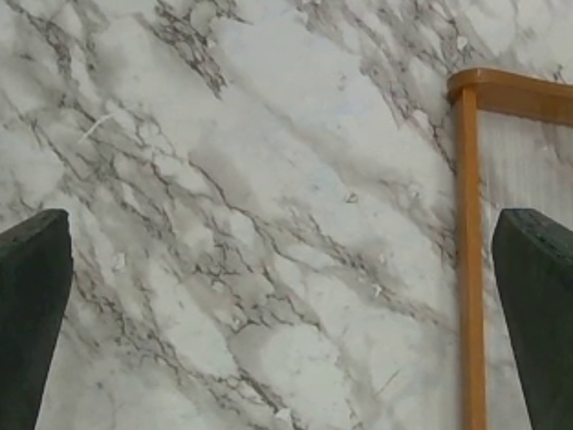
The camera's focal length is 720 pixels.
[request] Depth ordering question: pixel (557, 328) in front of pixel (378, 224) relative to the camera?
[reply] Yes.
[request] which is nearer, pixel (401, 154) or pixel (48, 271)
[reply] Pixel (48, 271).
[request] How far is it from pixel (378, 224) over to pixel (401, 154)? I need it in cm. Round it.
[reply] 5 cm.
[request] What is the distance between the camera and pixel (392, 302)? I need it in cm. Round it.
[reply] 44 cm.
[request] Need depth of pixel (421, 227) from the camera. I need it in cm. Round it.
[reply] 46 cm.
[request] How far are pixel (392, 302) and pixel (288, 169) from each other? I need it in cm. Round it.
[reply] 10 cm.
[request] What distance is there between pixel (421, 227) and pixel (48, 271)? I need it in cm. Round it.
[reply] 35 cm.
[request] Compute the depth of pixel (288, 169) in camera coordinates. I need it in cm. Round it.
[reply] 44 cm.
